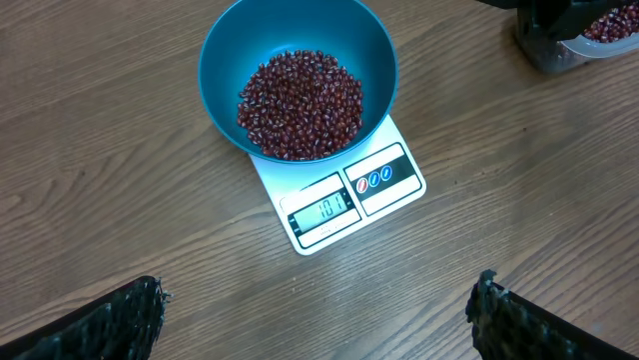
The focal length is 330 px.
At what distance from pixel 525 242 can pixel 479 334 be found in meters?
0.304

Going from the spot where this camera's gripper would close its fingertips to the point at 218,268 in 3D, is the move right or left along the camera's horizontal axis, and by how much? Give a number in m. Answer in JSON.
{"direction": "left", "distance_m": 0.105}

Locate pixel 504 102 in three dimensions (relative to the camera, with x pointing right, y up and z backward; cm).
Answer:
(21.7, 9.3, -38.1)

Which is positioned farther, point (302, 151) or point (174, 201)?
point (174, 201)

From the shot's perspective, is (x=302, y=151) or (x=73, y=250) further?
(x=73, y=250)

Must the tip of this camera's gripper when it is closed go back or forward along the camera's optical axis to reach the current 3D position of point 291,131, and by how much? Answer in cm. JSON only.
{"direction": "forward", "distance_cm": 21.4}

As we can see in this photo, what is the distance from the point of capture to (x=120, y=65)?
0.384 meters

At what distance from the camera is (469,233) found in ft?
1.137

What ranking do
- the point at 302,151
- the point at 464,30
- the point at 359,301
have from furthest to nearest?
1. the point at 464,30
2. the point at 359,301
3. the point at 302,151

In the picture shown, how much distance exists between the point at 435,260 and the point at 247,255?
0.197 metres

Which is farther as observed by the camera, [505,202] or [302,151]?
[505,202]

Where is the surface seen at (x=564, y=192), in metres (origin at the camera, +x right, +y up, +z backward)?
(0.272, -0.013, -0.358)

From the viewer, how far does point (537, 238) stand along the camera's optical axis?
1.137 feet

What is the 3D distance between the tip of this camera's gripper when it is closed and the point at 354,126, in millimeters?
242

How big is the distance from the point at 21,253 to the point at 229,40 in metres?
0.307

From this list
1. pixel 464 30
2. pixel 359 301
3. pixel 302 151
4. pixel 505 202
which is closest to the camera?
pixel 302 151

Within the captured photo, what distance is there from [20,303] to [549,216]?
1.835 ft

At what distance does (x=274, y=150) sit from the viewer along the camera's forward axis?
1.009 feet

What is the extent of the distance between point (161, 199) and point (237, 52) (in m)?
0.174

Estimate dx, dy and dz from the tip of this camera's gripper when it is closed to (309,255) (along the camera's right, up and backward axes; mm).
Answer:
(-11, -44, -243)

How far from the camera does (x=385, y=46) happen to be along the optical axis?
28.4cm

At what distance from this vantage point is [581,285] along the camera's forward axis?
33.7 cm

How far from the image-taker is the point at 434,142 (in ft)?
1.209

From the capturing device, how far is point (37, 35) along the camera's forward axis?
391mm

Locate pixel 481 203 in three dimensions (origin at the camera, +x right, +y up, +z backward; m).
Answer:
(0.176, -0.025, -0.354)

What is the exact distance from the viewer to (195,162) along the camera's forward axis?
35.8 cm

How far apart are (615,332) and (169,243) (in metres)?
0.468
